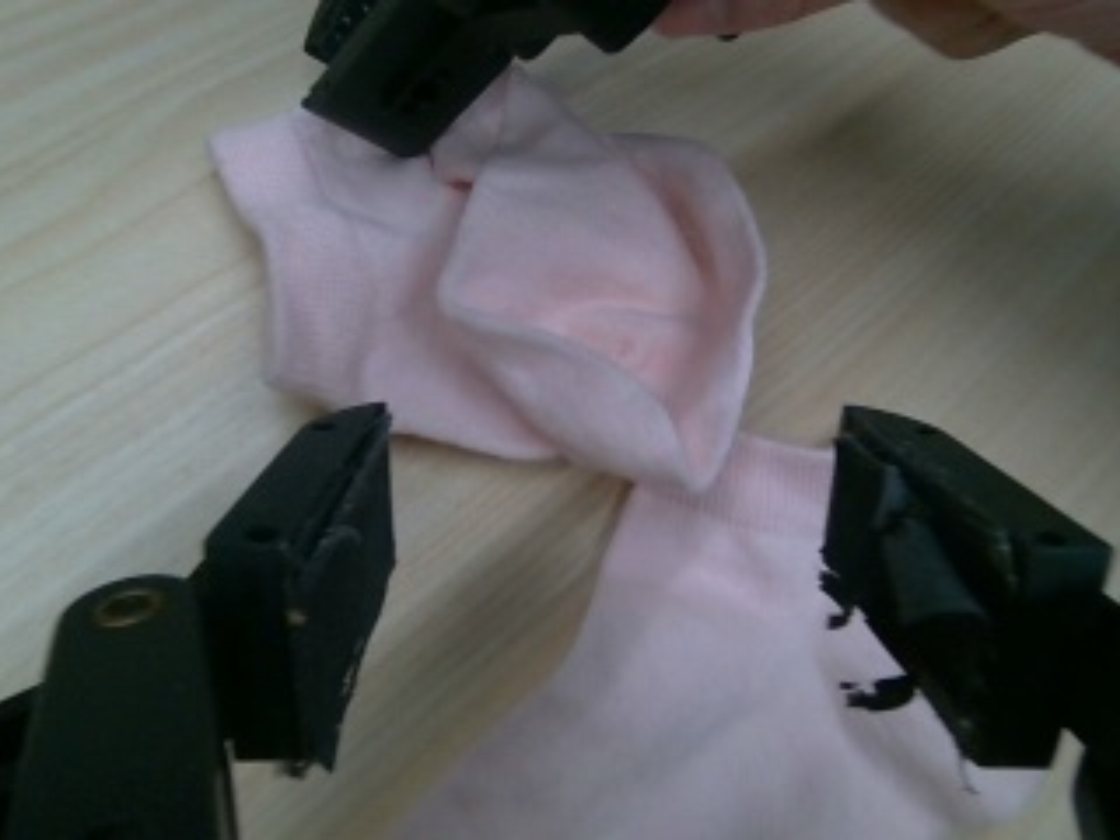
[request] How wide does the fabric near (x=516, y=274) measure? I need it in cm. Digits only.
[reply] 10.6
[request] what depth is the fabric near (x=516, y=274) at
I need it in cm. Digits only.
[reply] 15.6
